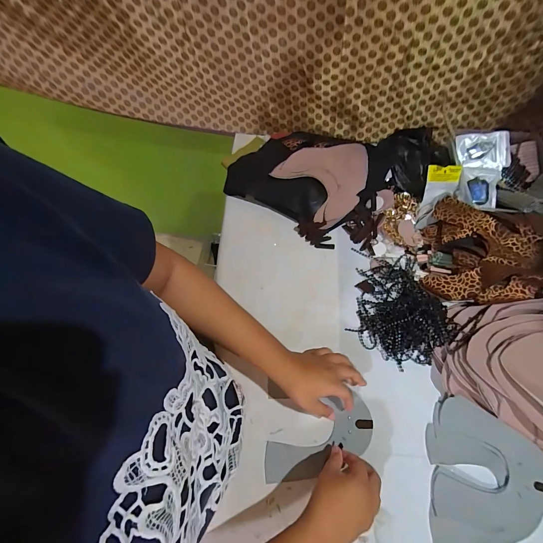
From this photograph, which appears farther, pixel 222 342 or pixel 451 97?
pixel 451 97

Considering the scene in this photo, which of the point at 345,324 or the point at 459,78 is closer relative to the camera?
the point at 345,324

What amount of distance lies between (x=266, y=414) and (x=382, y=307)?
264 millimetres

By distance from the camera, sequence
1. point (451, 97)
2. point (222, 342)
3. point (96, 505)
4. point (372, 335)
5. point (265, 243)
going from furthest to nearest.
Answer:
point (451, 97), point (265, 243), point (372, 335), point (222, 342), point (96, 505)

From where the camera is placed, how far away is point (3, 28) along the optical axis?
60.6 cm

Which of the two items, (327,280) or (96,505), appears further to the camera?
(327,280)

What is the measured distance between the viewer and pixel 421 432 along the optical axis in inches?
17.17

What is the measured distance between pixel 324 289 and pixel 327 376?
17.1cm

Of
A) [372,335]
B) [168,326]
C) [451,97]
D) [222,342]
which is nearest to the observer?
[168,326]

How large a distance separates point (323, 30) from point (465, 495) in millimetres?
802

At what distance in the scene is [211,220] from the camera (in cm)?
112.4

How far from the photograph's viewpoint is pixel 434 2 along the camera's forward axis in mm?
472

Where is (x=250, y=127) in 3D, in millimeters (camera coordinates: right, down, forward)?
(-54, -380, 745)

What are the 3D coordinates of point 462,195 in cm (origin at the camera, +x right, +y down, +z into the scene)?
(38.1, -15.2, 56.6)

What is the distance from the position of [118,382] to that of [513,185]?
72.2 centimetres

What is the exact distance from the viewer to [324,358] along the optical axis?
0.42 meters

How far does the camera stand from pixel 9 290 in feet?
0.45

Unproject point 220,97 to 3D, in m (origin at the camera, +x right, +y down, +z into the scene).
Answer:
(-0.124, -0.423, 0.687)

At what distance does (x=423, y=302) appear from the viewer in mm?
498

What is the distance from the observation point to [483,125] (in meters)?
0.66

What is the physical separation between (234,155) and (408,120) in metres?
0.43

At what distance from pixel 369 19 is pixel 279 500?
2.607ft

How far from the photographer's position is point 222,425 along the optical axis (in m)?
0.28
